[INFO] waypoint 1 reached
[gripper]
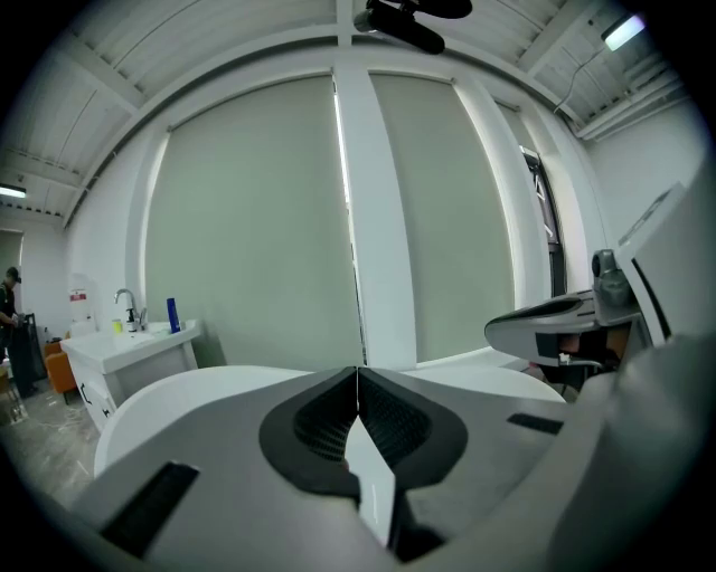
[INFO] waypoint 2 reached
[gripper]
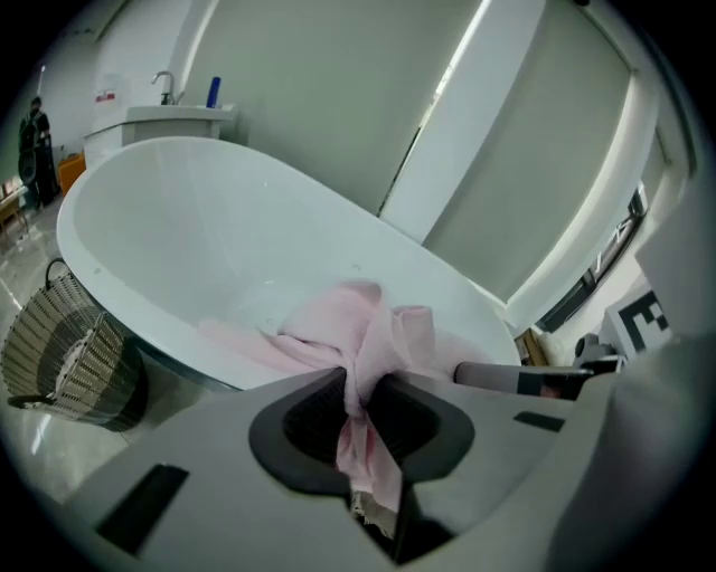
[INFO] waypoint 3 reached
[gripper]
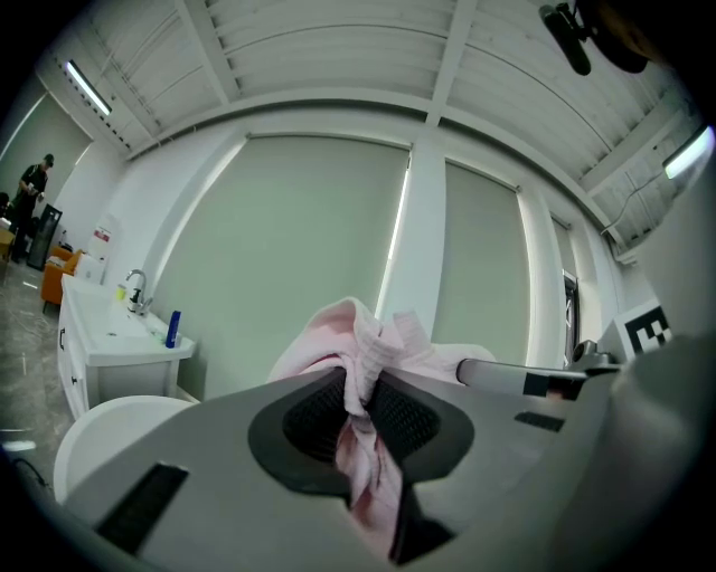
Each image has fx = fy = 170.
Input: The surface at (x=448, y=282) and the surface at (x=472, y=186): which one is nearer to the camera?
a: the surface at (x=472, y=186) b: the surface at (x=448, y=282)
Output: b: the surface at (x=448, y=282)
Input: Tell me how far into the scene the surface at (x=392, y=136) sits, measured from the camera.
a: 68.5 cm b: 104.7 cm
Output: b: 104.7 cm
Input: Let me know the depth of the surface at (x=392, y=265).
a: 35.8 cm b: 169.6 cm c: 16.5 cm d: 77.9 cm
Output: d: 77.9 cm
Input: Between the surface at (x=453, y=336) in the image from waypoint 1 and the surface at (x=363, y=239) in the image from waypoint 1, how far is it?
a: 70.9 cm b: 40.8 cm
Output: a: 70.9 cm
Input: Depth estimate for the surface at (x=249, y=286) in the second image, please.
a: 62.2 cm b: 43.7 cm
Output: a: 62.2 cm
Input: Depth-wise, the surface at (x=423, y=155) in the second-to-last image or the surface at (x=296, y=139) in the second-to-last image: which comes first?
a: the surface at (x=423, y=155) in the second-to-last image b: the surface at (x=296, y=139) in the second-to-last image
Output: a: the surface at (x=423, y=155) in the second-to-last image
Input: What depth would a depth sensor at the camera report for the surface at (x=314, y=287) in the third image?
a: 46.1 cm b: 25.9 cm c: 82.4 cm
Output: c: 82.4 cm
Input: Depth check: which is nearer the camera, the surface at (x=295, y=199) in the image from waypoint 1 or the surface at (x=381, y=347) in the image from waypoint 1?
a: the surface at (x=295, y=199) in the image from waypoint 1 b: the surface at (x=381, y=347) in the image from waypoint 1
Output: b: the surface at (x=381, y=347) in the image from waypoint 1
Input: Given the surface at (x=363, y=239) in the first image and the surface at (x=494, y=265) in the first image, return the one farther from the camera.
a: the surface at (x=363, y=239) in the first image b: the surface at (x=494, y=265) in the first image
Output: b: the surface at (x=494, y=265) in the first image
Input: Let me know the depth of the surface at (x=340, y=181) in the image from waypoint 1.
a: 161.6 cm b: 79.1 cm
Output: b: 79.1 cm
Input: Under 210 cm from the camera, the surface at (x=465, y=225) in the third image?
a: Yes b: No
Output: a: Yes
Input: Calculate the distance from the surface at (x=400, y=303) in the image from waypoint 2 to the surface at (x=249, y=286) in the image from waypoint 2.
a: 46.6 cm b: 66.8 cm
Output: b: 66.8 cm
